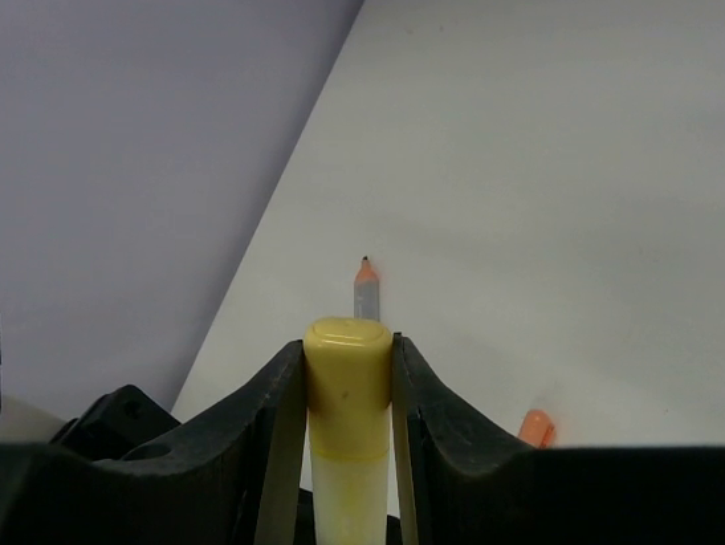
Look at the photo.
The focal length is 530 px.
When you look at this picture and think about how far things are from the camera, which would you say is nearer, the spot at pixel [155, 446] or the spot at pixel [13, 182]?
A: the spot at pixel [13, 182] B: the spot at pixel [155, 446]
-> B
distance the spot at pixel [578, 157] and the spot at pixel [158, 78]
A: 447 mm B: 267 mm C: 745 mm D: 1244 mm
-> A
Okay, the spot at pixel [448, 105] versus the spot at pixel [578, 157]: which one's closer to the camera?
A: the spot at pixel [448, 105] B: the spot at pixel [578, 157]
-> B
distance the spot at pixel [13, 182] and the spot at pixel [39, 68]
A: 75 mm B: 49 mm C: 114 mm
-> C
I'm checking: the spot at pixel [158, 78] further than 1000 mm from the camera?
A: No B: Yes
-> A
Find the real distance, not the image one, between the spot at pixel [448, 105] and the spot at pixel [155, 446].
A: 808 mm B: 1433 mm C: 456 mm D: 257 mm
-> C
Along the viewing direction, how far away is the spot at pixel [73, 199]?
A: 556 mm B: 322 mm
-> A
